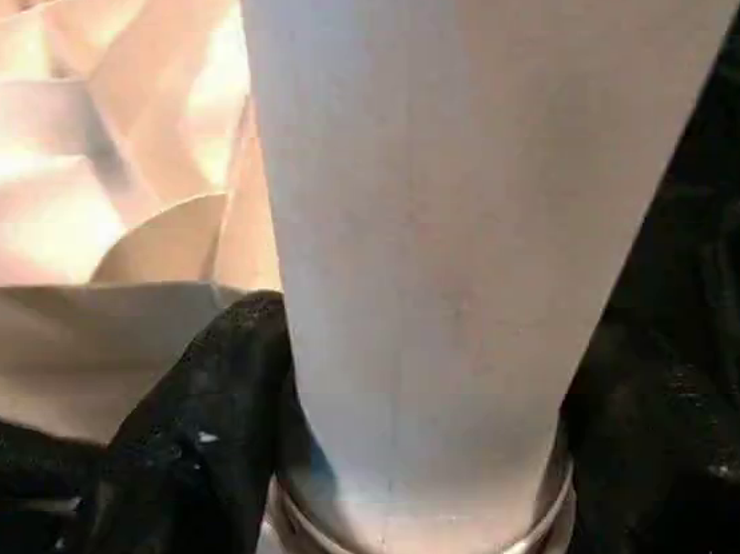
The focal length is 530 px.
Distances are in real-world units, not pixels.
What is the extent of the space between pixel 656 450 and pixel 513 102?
0.167 ft

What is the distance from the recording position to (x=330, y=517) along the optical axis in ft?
0.29

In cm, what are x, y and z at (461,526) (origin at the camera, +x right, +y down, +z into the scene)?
(1.4, 3.9, 8.3)

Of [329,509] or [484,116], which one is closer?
[484,116]

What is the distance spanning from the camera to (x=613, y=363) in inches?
3.06

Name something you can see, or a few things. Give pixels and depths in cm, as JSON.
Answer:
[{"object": "leg", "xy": [457, 240], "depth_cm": 5.2}]

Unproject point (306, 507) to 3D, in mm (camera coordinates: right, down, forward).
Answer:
(-11, 39, 89)

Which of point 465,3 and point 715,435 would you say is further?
point 715,435

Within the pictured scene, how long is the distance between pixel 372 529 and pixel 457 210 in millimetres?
60

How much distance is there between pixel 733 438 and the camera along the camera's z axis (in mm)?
63

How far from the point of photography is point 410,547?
0.278 ft

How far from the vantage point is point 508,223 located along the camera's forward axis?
0.05 metres

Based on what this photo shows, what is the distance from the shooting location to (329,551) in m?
0.09

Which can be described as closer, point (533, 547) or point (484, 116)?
point (484, 116)

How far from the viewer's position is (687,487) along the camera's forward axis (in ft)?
0.21

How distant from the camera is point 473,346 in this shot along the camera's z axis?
0.200 feet
